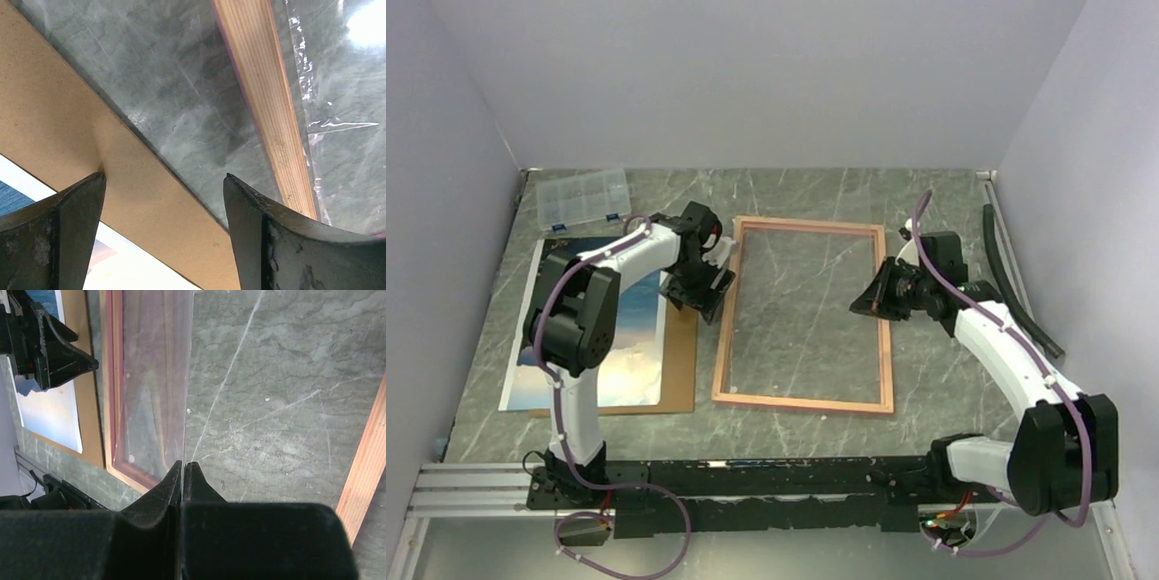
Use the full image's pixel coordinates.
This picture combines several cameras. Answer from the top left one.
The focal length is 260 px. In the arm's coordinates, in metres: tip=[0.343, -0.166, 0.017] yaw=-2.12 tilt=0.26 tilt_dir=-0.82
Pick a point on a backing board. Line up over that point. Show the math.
Backing board: pixel (9, 109)
Spot straight below the gripper: (162, 170)
Offset right in the image ≈ -0.072 m
Offset up in the image ≈ 0.044 m
Image right, in the arm's axes = (cos(yaw), sin(yaw)) = (cos(-2.12), sin(-2.12)) = (-0.522, -0.853)
Image up, in the arm's axes = (-sin(yaw), cos(yaw)) = (0.853, -0.522)
Move = offset right × image right + offset up × image up = -0.072 × (-0.522, -0.853) + 0.044 × (0.853, -0.522) = (0.075, 0.038) m
Target = tip + move = (0.343, -0.166) + (0.075, 0.038) = (0.418, -0.128) m
Distance to move = √(0.075² + 0.038²) = 0.084 m
Lined up to begin with (within 0.02 m)? 0.084 ≥ 0.02, so no
